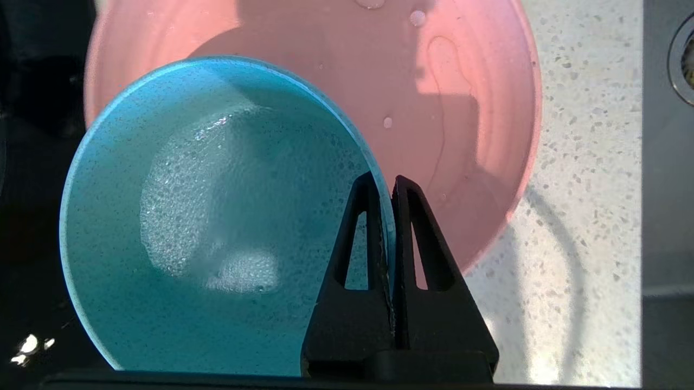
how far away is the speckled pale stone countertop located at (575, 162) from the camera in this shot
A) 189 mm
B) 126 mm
A

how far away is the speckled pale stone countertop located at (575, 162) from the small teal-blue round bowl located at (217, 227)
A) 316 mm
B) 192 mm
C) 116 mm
B

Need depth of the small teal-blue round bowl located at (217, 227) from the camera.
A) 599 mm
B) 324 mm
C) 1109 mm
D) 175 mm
D

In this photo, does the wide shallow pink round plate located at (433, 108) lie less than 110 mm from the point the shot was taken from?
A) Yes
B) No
B

